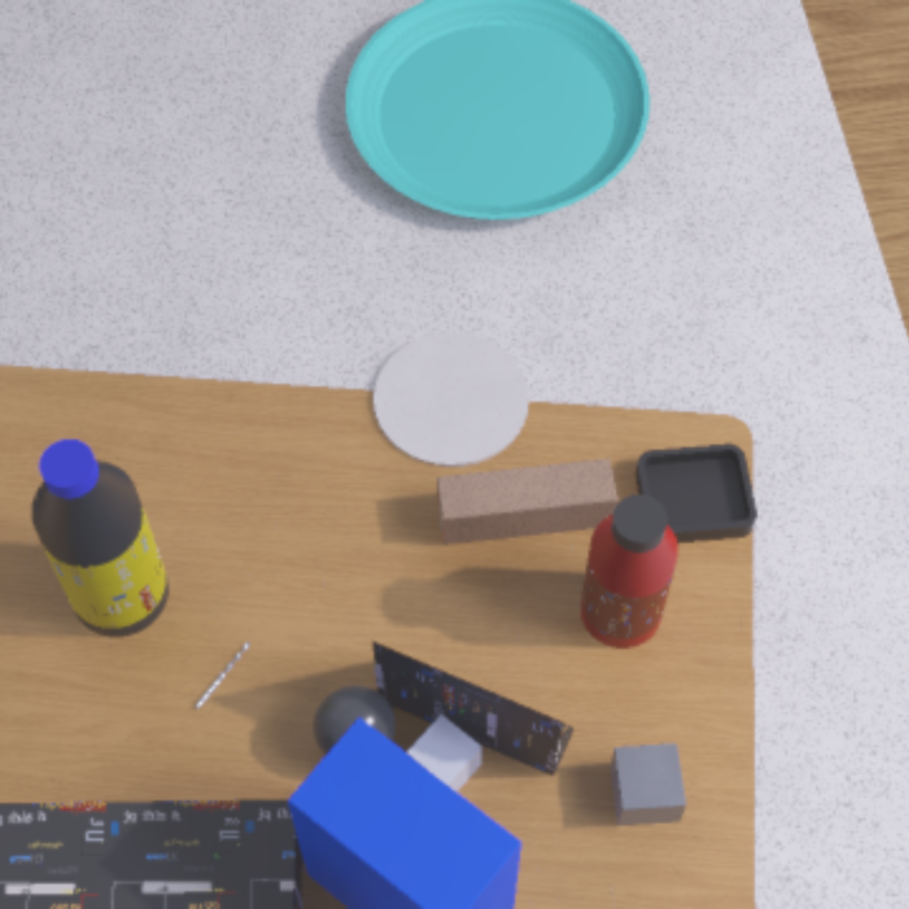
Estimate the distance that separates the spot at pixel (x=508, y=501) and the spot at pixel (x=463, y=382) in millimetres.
approximately 116mm
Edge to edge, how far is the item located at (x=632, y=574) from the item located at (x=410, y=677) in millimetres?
approximately 58mm
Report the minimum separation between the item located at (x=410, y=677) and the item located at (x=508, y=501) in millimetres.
approximately 78mm
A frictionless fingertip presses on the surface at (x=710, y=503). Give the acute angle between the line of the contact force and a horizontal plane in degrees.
approximately 90 deg
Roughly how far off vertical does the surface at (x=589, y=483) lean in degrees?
approximately 90 deg
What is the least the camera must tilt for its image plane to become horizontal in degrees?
approximately 30 deg
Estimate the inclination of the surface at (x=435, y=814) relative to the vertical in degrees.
approximately 90 deg
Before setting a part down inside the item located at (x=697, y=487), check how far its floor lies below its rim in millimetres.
approximately 11mm
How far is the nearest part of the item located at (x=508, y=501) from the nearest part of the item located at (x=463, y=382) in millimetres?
approximately 26mm
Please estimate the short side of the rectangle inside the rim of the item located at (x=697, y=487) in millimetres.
approximately 51mm
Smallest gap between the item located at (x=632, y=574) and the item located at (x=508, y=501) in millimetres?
approximately 33mm
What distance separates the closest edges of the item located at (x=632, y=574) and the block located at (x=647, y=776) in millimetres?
approximately 73mm
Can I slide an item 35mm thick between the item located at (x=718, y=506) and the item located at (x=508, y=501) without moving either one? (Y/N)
N
